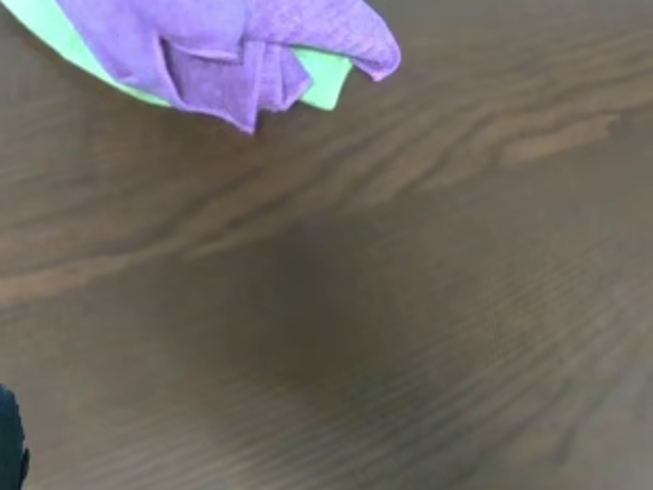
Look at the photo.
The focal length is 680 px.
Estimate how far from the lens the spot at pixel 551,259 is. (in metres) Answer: 0.427 m
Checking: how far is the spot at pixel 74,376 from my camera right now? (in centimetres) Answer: 34.2 cm
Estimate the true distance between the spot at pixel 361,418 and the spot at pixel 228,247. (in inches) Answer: 4.8 in
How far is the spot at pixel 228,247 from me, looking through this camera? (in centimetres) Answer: 39.2 cm
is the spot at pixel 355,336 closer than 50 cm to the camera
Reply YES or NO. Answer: YES
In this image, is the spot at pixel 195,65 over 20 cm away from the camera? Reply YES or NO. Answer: YES
